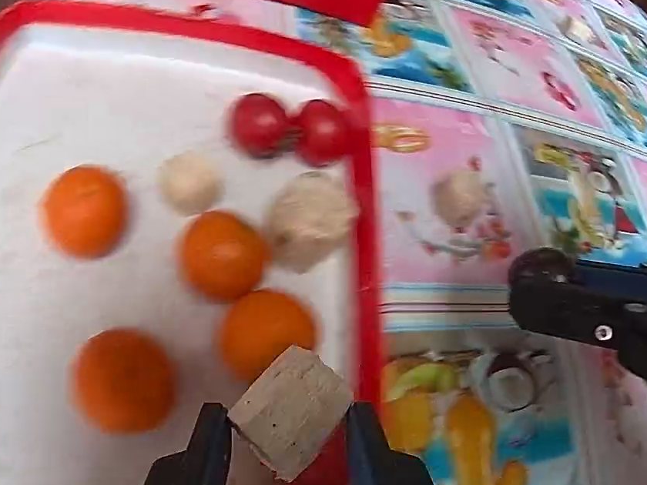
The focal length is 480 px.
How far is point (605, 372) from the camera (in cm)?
22.9
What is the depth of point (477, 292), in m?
0.231
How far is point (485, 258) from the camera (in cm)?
24.1
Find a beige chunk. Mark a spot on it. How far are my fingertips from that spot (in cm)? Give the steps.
Where the fingertips would meet: at (285, 416), depth ≈ 13.1 cm
Beige chunk: at (294, 405), depth ≈ 11.1 cm
Forward = object depth − fingertip depth = 11.1 − 13.1 = -2.0 cm
Right of the fingertips ≈ 0.2 cm
Down from the fingertips ≈ -0.8 cm
Straight-line distance = √(forward² + right² + down²) = √((-2.0)² + 0.2² + (-0.8)²) = 2.2 cm
